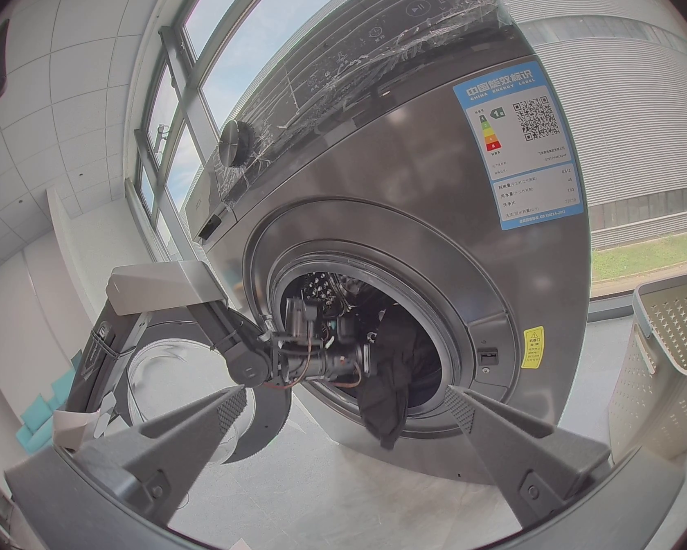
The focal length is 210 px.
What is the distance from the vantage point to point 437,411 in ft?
0.892

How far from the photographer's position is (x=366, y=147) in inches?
6.25

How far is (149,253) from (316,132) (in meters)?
4.056

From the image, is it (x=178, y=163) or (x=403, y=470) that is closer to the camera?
(x=403, y=470)

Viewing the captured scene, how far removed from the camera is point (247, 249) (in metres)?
0.322

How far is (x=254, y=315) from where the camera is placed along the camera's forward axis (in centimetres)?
42.8

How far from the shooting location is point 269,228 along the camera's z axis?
0.272 metres

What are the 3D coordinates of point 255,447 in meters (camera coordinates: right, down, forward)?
(-0.219, 0.429, 0.410)

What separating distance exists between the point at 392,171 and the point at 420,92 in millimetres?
63

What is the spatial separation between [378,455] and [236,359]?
1.712ft

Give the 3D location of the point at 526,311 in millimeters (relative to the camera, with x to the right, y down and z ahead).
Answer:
(158, 31, 148)

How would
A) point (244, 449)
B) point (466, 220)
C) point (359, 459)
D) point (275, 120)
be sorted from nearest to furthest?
point (466, 220), point (275, 120), point (244, 449), point (359, 459)

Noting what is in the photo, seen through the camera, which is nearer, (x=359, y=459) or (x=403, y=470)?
(x=403, y=470)

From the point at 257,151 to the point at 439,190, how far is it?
0.628 feet

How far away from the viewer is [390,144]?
14.9cm

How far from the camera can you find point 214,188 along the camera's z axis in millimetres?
287

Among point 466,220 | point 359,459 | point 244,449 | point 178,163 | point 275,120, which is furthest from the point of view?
point 178,163

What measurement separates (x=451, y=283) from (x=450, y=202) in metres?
0.074

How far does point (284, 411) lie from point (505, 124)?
58.2 centimetres

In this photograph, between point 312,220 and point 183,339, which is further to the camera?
point 183,339

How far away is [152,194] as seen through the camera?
7.015 ft

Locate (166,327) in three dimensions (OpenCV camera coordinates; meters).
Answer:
(-0.342, 0.101, 0.330)

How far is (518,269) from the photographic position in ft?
0.458
